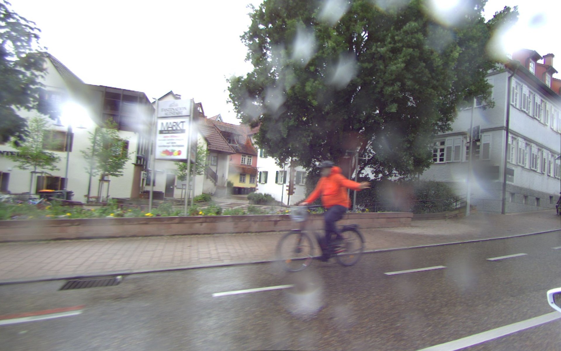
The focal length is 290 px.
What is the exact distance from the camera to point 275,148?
1534cm

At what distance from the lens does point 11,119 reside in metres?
8.49

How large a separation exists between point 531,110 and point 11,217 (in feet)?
78.8

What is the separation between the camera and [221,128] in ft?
137

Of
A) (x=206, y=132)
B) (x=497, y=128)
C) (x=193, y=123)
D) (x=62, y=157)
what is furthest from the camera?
(x=206, y=132)

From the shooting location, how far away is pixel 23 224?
667 centimetres

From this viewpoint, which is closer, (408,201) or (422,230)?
(422,230)

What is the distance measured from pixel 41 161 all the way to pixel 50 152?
1.06 m

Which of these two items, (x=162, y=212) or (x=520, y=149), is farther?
(x=520, y=149)

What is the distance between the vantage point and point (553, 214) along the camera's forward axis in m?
13.9

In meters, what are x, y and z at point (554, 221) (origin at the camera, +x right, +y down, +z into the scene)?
(11.10, 1.72, 11.73)

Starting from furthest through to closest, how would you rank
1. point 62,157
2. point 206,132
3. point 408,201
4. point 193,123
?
point 206,132
point 62,157
point 408,201
point 193,123

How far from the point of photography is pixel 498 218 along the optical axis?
12086mm

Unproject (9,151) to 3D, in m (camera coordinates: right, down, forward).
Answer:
(-19.71, -1.82, 20.79)

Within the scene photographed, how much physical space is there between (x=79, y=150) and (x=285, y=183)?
17.7 m

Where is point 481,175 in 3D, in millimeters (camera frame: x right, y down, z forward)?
(10610, -119, 15308)

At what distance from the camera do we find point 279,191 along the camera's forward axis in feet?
99.0

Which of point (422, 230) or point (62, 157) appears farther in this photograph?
point (62, 157)

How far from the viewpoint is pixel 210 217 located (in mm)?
7883

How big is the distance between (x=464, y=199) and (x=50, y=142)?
2493cm

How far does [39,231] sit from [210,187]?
28.2 meters

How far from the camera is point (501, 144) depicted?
14846 millimetres

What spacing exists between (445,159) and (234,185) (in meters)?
27.9
